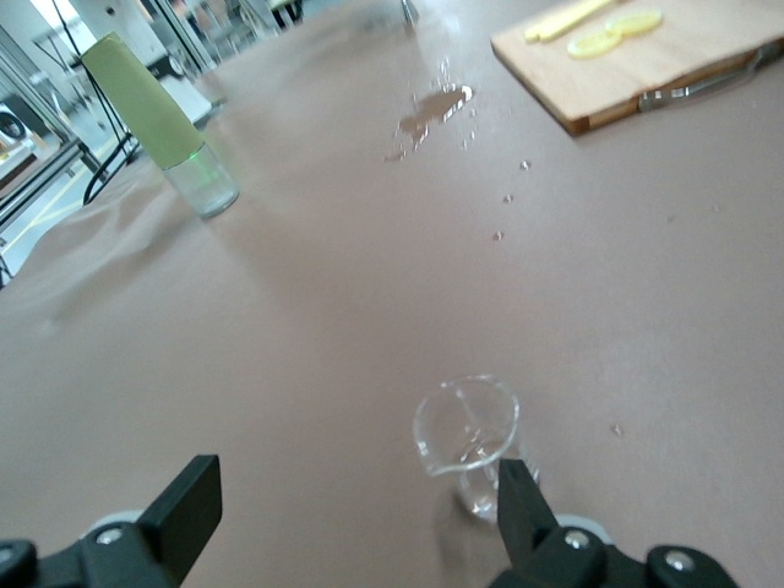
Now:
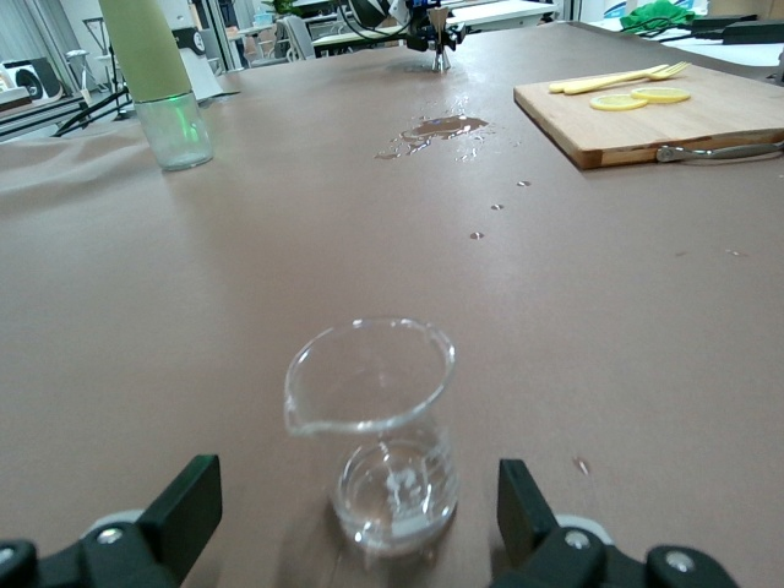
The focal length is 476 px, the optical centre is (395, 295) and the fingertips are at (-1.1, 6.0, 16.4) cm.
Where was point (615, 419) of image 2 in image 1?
[636, 389]
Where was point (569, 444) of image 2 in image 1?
[605, 415]
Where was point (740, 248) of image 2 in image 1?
[721, 201]
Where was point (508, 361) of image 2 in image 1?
[548, 356]
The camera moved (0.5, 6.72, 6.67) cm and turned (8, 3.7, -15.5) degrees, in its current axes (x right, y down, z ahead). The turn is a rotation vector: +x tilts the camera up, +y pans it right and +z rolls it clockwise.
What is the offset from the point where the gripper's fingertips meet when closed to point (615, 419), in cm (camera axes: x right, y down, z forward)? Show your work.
Same point in image 1: (636, 389)
Lens distortion: small
Without the rotation = (636, 389) rotated by (-8, -3.7, 15.5) degrees = (566, 515)
Parallax in y = 515 - 419 = 96 px
Pixels from centre = 515 - 295 = 220 px
Depth = (focal length · move down - pixels from centre · move ahead) / parallax = (476 · 6.72 - 220 · 6.67) / 96 = (3198.72 - 1467.4) / 96 = 1731.32 / 96 = 18.0 cm
Right of the camera = (x - centre x) · depth / focal length = (615 - 395) · 18.0 / 476 = 8.3 cm
Down from the camera = (y - centre y) · depth / focal length = (419 - 295) · 18.0 / 476 = 4.7 cm
From the fingertips = (right, down, depth) - fingertips = (8.3, 4.7, 18.0) - (-1.1, 6.0, 16.4) = (9.4, -1.3, 1.6) cm
Between the fingers? no
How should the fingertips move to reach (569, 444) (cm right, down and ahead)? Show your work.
Same point in image 1: (605, 415)
Lens distortion: small
Without the rotation = (605, 415) rotated by (-8, -3.7, 15.5) degrees = (530, 534)
Parallax in y = 534 - 444 = 90 px
Pixels from centre = 534 - 295 = 239 px
Depth = (focal length · move down - pixels from centre · move ahead) / parallax = (476 · 6.72 - 239 · 6.67) / 90 = (3198.72 - 1594.13) / 90 = 1604.59 / 90 = 17.8 cm
Right of the camera = (x - centre x) · depth / focal length = (569 - 395) · 17.8 / 476 = 6.5 cm
Down from the camera = (y - centre y) · depth / focal length = (444 - 295) · 17.8 / 476 = 5.6 cm
From the fingertips = (right, down, depth) - fingertips = (6.5, 5.6, 17.8) - (-1.1, 6.0, 16.4) = (7.6, -0.4, 1.4) cm
Between the fingers? no
